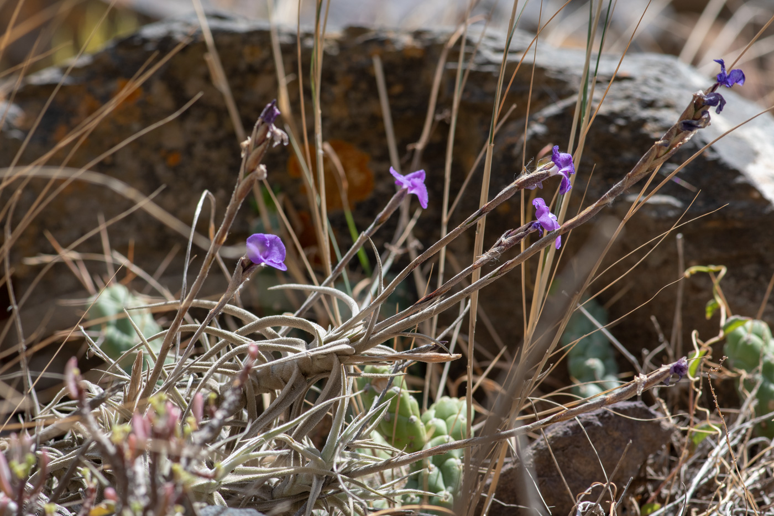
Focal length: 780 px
1. how long the green succulent plant at (422, 436) in real life
(in centimetres)
6.9
2. how long the slender flower stem at (446, 241) in real life
(in centimetres)
9.2
3. how long the round green cactus at (590, 353) in real life
(in centimetres)
5.5
4. Ranking the slender flower stem at (446, 241) and the green succulent plant at (422, 436) by distance from the camera, which comes out farther?
green succulent plant
